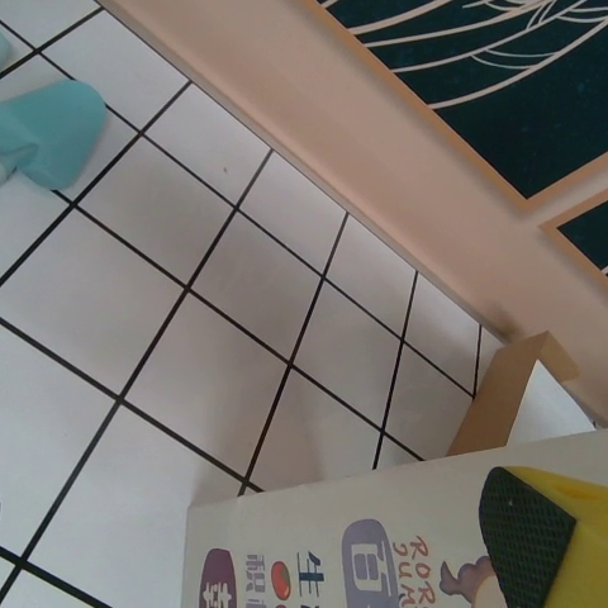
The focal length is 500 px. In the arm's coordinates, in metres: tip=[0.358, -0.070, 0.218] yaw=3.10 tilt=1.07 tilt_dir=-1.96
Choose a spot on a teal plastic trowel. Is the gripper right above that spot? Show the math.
Teal plastic trowel: at (44, 132)
Where the gripper would land: (17, 546)
Offset right in the picture ≈ -0.038 m (as if seen from straight overhead; perspective puts the point's pixel right of the landing spot)
Offset up in the picture ≈ 0.259 m
Picture right, in the arm's axes = (cos(yaw), sin(yaw)) = (cos(3.10), sin(3.10)) = (-0.999, 0.042)
Picture up, in the arm's axes = (-sin(yaw), cos(yaw)) = (-0.042, -0.999)
Move = offset right × picture right + offset up × picture up = -0.038 × (-0.999, 0.042) + 0.259 × (-0.042, -0.999) = (0.027, -0.260) m
Goal = tip + move = (0.358, -0.070) + (0.027, -0.260) = (0.385, -0.330) m
Distance to move = √(0.027² + (-0.260)²) = 0.261 m
Lined up (within 0.02 m)? 0.261 ≥ 0.02, so no
